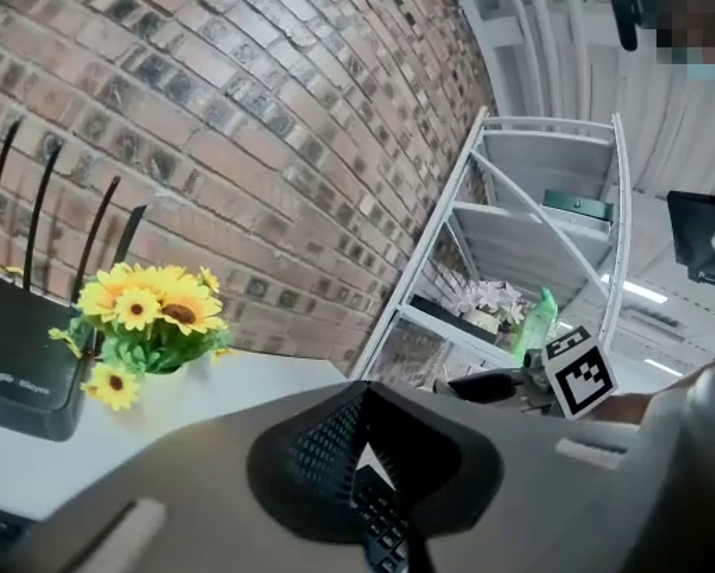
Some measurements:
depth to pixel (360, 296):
63 cm.
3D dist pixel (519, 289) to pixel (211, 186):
147 cm.
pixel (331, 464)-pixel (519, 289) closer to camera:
Pixel (331, 464).
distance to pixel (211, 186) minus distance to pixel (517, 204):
-68 cm.
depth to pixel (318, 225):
46 cm.
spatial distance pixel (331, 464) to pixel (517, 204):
141 cm.
